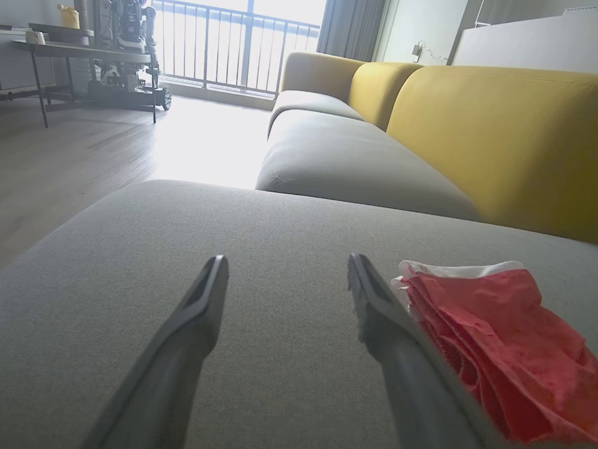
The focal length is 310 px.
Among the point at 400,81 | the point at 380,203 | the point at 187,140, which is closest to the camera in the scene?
the point at 380,203

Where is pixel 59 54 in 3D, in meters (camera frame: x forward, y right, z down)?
(1.485, -1.278, -0.907)

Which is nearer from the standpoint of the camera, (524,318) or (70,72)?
(524,318)

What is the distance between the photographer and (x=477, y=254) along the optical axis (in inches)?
16.86

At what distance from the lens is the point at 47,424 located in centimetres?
18.2

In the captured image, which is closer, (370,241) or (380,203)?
(370,241)

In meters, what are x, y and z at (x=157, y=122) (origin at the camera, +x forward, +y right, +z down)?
(1.966, -0.946, -0.685)

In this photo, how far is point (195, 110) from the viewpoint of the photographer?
2.390 metres

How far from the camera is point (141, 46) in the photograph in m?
2.018

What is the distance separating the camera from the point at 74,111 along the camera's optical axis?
189.6 centimetres

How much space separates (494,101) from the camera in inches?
31.59

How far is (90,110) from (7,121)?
0.498m

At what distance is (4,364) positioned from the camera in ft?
0.672

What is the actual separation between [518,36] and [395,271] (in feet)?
4.398

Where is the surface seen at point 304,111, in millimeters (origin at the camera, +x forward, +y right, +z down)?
(1341, 23, -502)

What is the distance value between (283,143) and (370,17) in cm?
242.9

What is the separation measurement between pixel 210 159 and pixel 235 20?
190.0 centimetres

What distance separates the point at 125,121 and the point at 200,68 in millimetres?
1301

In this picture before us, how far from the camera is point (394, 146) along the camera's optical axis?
1031mm

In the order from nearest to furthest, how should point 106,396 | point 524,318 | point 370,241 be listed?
point 106,396, point 524,318, point 370,241

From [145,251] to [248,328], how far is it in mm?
156

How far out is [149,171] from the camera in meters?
1.325

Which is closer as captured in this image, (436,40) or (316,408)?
(316,408)
